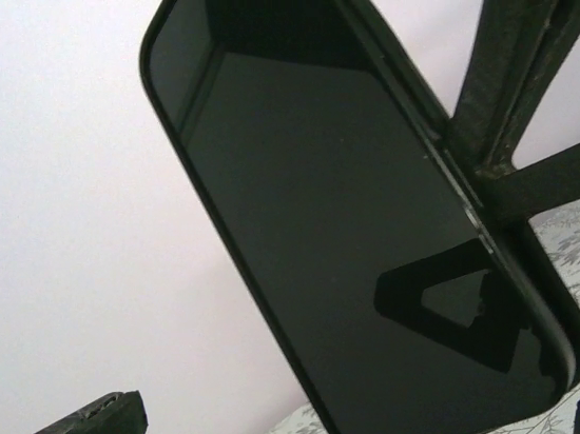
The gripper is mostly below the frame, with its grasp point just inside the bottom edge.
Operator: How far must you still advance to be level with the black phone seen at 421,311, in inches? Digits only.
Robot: 0.8
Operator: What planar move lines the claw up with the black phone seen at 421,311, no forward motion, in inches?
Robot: 0.6 right; 0.5 up
